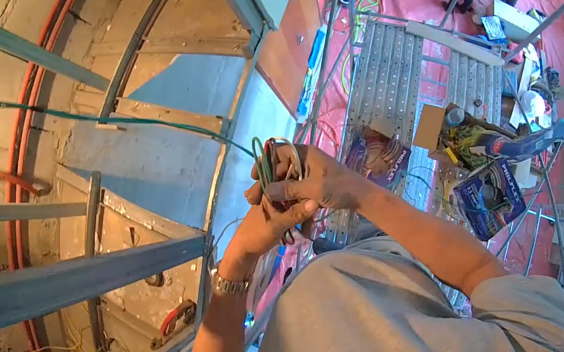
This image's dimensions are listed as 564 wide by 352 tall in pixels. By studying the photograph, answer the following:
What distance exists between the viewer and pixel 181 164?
62.93 inches

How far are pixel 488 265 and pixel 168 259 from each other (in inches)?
20.57

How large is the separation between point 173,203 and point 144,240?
104.1 centimetres

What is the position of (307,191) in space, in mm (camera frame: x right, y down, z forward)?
(31, 19, 330)

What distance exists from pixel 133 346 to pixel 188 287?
0.374 metres

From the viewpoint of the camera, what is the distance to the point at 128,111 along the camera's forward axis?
0.713 meters

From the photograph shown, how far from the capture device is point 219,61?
5.582 ft

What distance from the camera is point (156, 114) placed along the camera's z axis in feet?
2.200

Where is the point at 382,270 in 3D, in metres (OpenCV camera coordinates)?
(0.142, 0.140, 0.359)

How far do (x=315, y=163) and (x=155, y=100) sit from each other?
1.462 metres

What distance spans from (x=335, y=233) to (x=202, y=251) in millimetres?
1033

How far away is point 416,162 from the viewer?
8.540 feet

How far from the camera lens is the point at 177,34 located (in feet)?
2.281

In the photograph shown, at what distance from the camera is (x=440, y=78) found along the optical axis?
363.3 cm

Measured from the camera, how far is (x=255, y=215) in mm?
356

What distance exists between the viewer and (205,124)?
633mm

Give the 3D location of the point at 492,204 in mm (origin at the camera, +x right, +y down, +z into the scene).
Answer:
(875, 125, 887)
